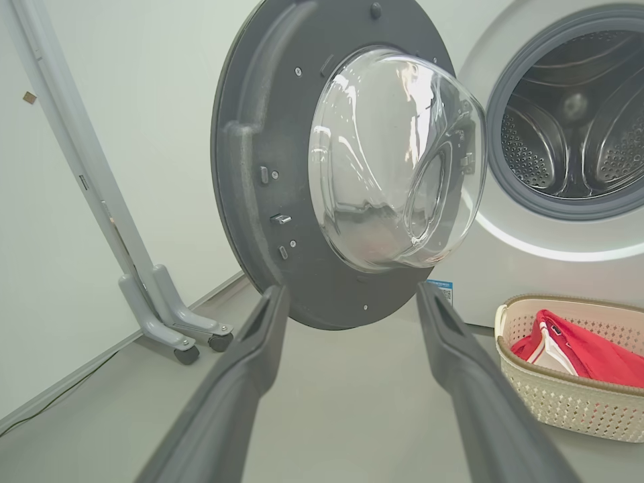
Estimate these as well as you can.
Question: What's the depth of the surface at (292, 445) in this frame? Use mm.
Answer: 515 mm.

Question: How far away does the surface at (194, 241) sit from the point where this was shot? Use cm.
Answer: 100.0 cm.

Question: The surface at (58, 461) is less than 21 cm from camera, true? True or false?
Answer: False.

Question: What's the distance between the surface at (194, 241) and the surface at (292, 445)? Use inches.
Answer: 26.4 in.

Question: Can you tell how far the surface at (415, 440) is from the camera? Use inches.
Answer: 20.0 in.

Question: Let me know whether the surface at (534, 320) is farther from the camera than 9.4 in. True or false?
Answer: True.

